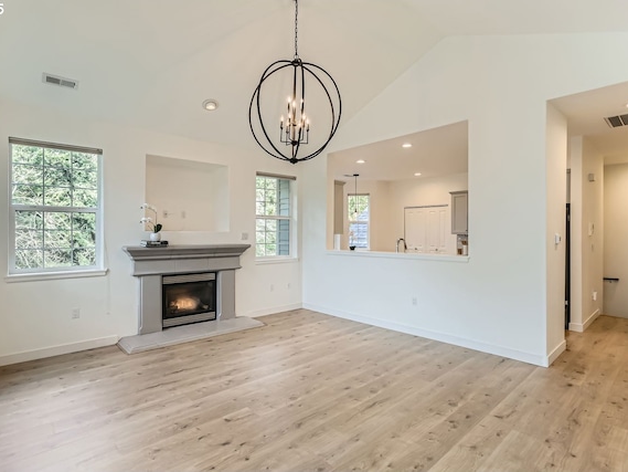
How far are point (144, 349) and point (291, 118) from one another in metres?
3.06

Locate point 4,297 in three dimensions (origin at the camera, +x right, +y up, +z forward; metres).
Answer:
(-3.16, -0.63, 3.58)

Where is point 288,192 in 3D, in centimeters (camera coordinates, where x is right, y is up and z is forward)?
(-46, 77, 634)

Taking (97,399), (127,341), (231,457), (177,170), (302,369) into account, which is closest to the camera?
(231,457)

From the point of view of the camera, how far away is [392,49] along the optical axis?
4.25 meters

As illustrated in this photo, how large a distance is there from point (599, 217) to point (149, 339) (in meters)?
6.97

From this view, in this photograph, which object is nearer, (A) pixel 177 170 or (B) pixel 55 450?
(B) pixel 55 450

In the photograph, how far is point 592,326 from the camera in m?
5.21

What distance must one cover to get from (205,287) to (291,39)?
11.4 feet

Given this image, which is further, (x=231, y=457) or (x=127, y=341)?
(x=127, y=341)

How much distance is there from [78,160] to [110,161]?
0.33m

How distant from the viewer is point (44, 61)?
3.27 meters

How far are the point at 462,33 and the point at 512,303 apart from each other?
2996 millimetres

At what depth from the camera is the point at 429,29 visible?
4.04m

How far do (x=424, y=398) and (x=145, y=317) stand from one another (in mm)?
3448

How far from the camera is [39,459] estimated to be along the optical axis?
2.08m

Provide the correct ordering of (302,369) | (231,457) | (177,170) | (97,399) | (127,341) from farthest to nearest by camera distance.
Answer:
(177,170), (127,341), (302,369), (97,399), (231,457)

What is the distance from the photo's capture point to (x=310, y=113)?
5.06 meters

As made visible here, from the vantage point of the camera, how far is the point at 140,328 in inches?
176

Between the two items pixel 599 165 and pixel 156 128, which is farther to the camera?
pixel 599 165

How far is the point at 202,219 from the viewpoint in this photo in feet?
18.2

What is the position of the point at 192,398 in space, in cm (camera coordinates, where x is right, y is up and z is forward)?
(-99, -132, 288)

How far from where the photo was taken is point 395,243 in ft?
29.9
